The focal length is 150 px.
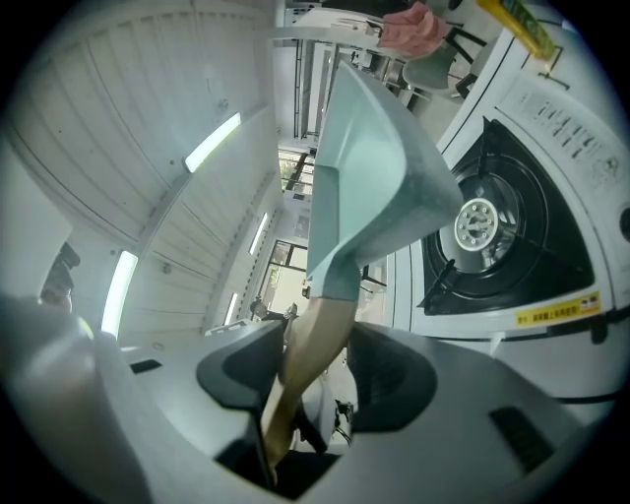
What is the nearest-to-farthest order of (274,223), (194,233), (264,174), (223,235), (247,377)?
(247,377)
(194,233)
(223,235)
(264,174)
(274,223)

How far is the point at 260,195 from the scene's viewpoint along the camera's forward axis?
371.4 centimetres

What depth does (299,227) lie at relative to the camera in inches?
202.93

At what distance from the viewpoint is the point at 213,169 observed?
1.910 metres

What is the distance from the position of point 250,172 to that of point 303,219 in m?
2.539

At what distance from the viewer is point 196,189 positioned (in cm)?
171.7

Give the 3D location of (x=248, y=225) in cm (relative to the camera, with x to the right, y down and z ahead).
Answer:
(-159.9, -58.8, 340.6)

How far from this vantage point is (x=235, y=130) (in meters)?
2.000

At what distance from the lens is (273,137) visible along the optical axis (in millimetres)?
3356

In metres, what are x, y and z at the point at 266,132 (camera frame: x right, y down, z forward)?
(-1.158, -2.837, 2.930)

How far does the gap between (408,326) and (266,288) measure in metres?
5.056

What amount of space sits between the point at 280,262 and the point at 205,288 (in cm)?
292.1

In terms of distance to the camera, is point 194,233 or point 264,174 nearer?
point 194,233

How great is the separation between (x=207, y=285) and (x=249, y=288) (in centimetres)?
213.6

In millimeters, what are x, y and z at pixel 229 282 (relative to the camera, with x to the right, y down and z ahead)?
(-1924, 727, 3076)

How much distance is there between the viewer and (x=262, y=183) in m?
3.797

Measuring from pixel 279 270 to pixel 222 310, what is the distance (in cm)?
241.8

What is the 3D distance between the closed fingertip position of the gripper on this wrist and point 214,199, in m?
2.821

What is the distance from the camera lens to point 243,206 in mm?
3217

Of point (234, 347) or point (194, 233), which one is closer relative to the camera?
point (234, 347)

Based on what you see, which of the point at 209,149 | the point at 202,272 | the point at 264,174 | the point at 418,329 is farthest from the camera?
the point at 264,174

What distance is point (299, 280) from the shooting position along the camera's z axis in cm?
510.4

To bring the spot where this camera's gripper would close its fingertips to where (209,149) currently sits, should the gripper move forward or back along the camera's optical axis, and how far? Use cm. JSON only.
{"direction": "forward", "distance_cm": 123.3}

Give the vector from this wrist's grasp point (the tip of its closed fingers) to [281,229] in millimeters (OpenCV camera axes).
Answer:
(-1164, -765, 4997)

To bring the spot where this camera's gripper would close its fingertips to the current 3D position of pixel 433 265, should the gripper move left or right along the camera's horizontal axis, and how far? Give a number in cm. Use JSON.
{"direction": "right", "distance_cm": 19.2}

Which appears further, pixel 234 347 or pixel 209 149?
pixel 209 149

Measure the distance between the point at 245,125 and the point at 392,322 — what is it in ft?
11.397
